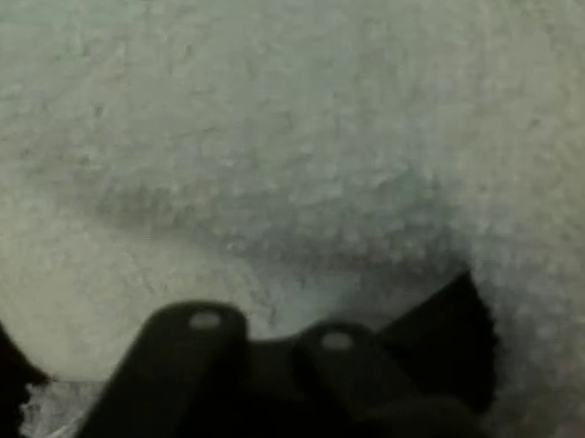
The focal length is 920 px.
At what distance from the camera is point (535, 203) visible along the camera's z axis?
0.407 ft

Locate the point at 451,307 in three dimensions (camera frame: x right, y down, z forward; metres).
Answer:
(0.023, 0.012, 0.130)

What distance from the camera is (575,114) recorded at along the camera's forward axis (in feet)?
0.409

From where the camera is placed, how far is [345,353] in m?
0.116

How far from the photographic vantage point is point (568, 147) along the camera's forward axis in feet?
0.408

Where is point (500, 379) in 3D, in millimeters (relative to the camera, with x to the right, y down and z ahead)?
(30, 23, 133)

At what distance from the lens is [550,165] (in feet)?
0.407

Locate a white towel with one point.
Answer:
(311, 78)

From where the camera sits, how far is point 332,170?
135mm

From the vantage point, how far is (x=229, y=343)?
11.9 centimetres

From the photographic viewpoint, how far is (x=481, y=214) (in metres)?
0.126
